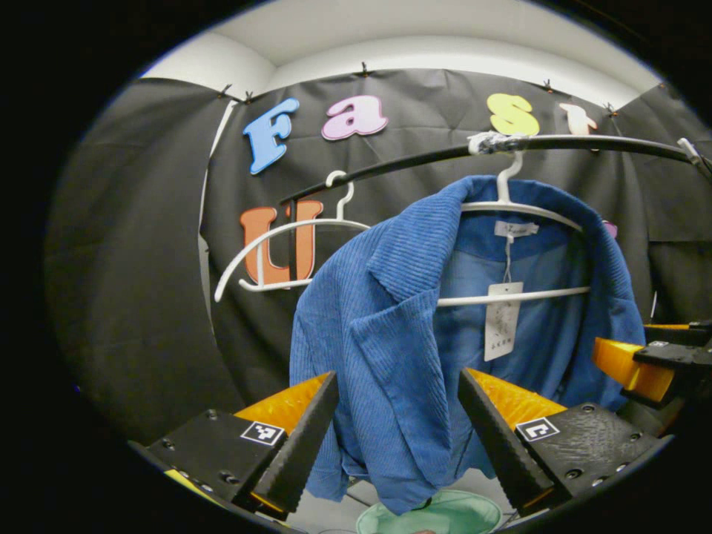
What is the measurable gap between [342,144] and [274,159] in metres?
0.226

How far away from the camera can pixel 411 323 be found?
157mm

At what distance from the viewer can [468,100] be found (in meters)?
0.520

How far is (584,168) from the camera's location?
1.378 ft

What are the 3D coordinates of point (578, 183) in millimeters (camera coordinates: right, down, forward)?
(659, -305, 436)

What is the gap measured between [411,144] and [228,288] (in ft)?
2.483

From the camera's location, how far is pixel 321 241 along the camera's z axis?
61.9 cm

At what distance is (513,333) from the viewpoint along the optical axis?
0.629ft

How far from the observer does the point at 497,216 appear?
6.95 inches

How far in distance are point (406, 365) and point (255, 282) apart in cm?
62.9

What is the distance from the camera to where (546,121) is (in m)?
0.446

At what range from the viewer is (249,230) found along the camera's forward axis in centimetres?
68.0

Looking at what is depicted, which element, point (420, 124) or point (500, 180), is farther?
point (420, 124)

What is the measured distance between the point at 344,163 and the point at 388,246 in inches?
20.94

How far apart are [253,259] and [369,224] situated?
0.375 m

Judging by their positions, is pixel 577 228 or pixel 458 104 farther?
pixel 458 104

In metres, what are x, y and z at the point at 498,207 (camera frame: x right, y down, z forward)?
(0.118, -0.059, 0.168)

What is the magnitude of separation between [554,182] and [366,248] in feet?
2.179

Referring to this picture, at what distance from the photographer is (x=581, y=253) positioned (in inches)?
6.07

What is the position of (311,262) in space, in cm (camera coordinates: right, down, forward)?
(-12.2, -1.5, 63.3)

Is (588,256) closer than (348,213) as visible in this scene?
Yes
